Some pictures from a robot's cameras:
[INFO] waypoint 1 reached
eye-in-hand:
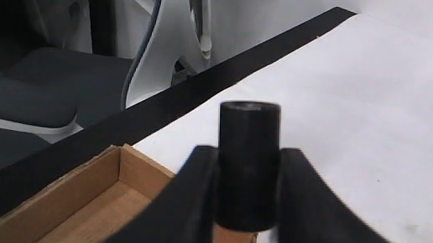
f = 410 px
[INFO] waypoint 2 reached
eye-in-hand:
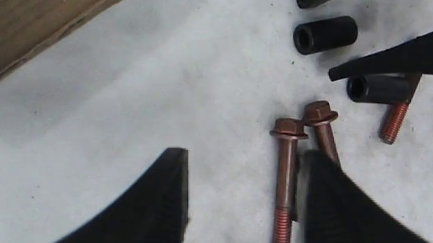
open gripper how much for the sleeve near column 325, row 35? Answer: 0.7 inches
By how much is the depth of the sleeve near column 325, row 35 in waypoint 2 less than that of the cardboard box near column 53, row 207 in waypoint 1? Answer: 4.5 inches
